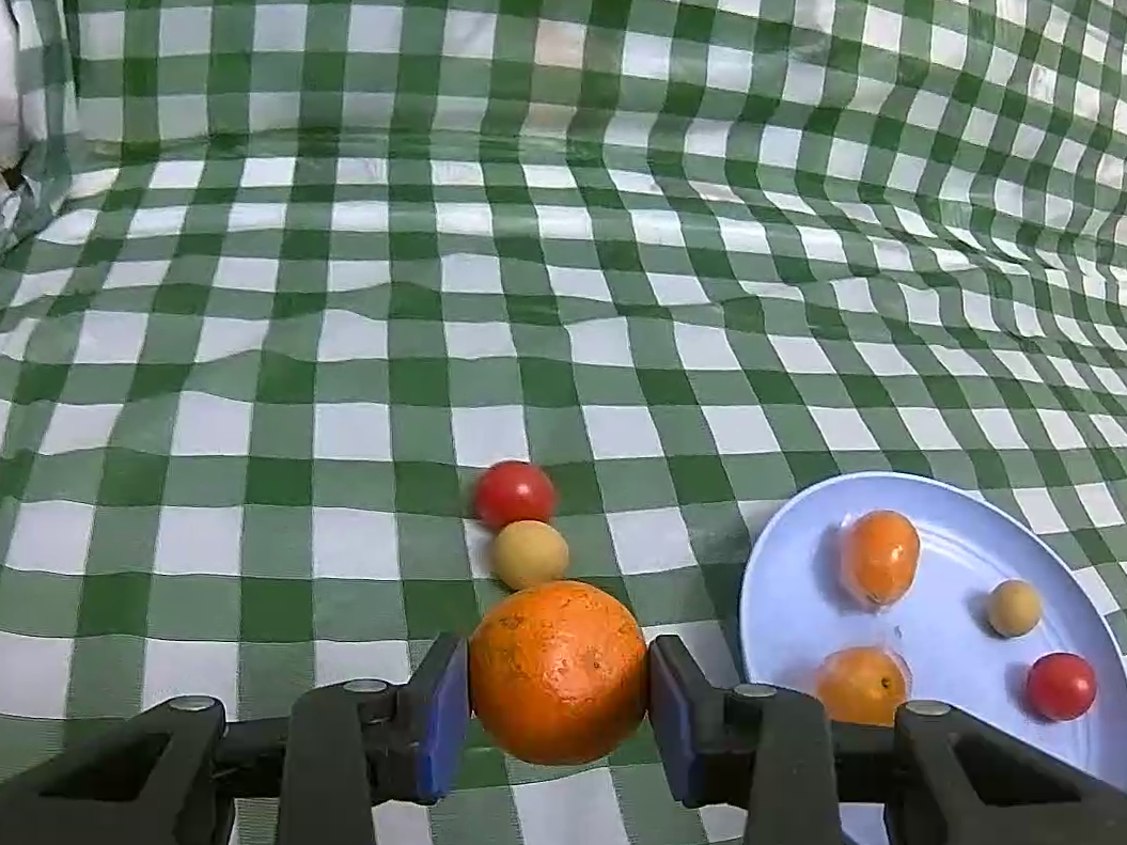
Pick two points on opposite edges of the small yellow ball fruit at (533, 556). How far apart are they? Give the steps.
Real span ≈ 3.0 cm
Opposite edges: (490, 556), (569, 556)
Apparent span = 569 - 490 = 79 px
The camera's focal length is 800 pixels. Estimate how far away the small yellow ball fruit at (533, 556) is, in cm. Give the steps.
Distance = focal length × real span / apparent span = 800 × 3.0 / 79 = 30.4 cm
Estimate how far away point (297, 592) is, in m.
0.281
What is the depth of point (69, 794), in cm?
6.9
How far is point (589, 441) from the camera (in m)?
0.367
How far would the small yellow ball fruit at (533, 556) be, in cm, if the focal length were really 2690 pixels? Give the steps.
Distance = focal length × real span / apparent span = 2690 × 3.0 / 79 = 102.2 cm
